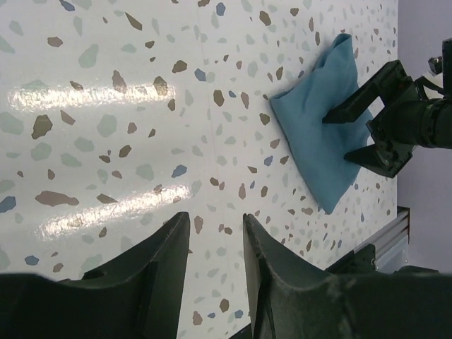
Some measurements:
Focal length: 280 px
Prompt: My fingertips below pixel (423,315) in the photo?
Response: No.

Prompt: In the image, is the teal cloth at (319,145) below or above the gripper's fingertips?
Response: In the image, the teal cloth at (319,145) is above the gripper's fingertips.

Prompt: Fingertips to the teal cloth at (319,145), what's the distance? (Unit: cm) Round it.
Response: I'd put it at 31 centimetres.

